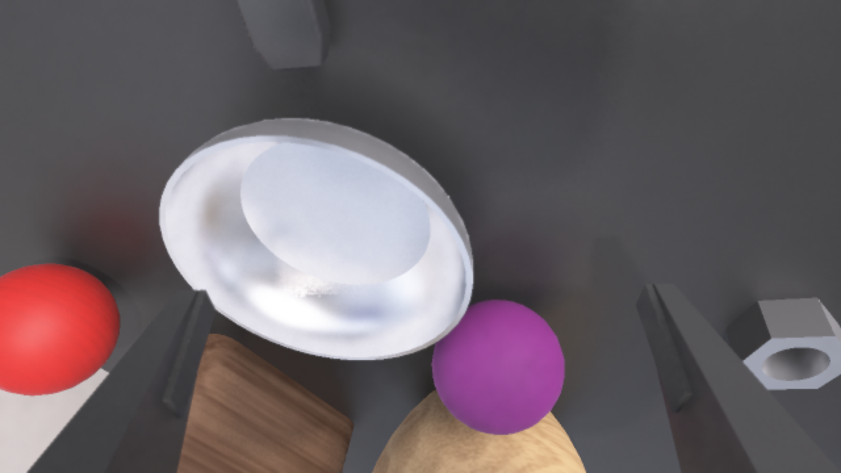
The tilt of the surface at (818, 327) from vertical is 0°.
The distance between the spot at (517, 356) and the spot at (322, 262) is 6.4cm.
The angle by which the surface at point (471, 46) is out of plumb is 90°.
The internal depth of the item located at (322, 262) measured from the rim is 1.9cm.
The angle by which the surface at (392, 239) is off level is 0°.
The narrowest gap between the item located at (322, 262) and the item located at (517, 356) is 0.4cm.
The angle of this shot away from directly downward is 45°.
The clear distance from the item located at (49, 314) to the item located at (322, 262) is 5.3cm.
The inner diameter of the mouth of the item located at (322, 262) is 7.8cm.
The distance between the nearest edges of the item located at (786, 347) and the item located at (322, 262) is 8.4cm.
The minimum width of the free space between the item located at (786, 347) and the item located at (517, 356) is 4.9cm.
